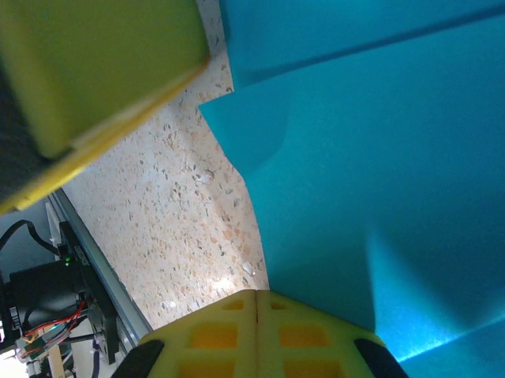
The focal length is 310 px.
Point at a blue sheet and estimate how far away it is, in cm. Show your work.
Location: (367, 153)
Edges: (350, 56), (428, 349)
Size in pixels = sqrt((428 - 350)**2 + (349 - 56)**2) = 303 px
True size ~ 5.9 cm
Distance from the camera = focal length * true size / size in pixels = 310 * 5.9 / 303 = 6.0 cm
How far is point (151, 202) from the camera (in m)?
0.158
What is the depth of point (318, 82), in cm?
6.5
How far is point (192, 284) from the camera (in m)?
0.137
